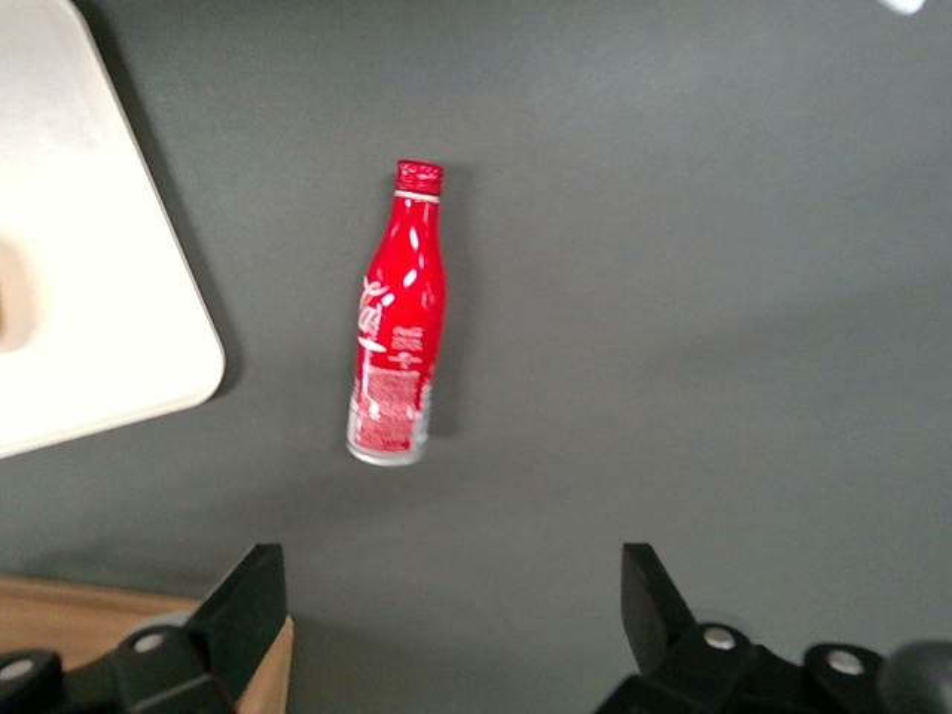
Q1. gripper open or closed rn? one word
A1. Open

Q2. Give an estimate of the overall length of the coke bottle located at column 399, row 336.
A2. 184 millimeters

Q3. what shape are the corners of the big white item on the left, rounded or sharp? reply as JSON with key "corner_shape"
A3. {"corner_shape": "rounded"}

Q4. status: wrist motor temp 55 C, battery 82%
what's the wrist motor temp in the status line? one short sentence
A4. The wrist motor temp is 55 C.

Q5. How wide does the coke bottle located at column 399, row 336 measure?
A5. 51 millimeters

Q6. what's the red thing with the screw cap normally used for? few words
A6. holding a soft drink

